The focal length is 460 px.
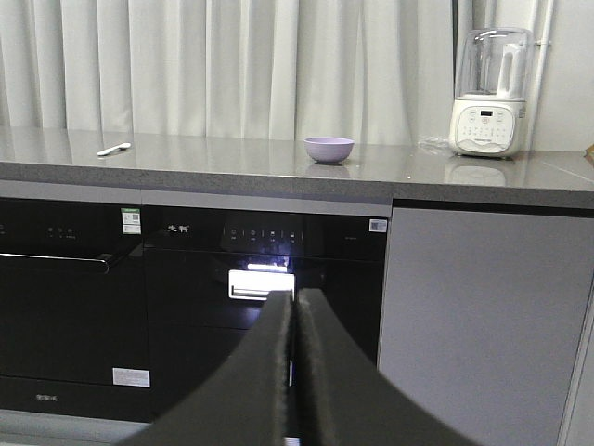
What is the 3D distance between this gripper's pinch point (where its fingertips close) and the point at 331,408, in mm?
52

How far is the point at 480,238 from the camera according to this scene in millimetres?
1026

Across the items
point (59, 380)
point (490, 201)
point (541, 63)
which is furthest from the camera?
point (541, 63)

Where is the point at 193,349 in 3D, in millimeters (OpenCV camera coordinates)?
(-268, 366, 1209)

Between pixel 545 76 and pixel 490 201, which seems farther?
pixel 545 76

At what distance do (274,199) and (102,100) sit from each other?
3.190 feet

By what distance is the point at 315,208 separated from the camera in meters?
1.07

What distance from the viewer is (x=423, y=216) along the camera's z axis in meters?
1.03

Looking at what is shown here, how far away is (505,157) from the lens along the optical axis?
139.9 cm

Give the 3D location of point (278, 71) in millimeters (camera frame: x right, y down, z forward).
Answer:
(-62, -471, 1593)

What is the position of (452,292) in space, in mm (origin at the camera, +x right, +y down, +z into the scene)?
(364, 196, 1096)

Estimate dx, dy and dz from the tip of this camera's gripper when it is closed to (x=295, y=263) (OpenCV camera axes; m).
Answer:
(-0.004, 0.102, 0.995)

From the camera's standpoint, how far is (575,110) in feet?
5.05

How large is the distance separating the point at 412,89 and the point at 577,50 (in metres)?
0.52

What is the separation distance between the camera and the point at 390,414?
0.07m

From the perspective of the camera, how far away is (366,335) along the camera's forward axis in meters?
1.15

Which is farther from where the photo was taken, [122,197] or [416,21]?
[416,21]

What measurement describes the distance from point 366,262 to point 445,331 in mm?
259

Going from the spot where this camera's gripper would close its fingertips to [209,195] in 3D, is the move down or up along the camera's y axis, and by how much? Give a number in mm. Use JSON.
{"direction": "up", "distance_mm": 61}

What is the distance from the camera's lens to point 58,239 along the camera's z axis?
1.15 m

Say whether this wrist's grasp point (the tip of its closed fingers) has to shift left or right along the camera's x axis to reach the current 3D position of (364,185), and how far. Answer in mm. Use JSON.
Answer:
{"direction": "right", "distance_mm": 148}

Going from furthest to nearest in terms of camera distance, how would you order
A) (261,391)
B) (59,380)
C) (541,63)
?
(541,63) → (59,380) → (261,391)

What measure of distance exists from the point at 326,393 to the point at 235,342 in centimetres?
117.2

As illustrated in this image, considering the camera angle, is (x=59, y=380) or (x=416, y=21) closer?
(x=59, y=380)

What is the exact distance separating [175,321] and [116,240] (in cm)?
25.2

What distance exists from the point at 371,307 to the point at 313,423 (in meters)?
1.09

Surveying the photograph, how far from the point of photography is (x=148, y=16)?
1.60 metres
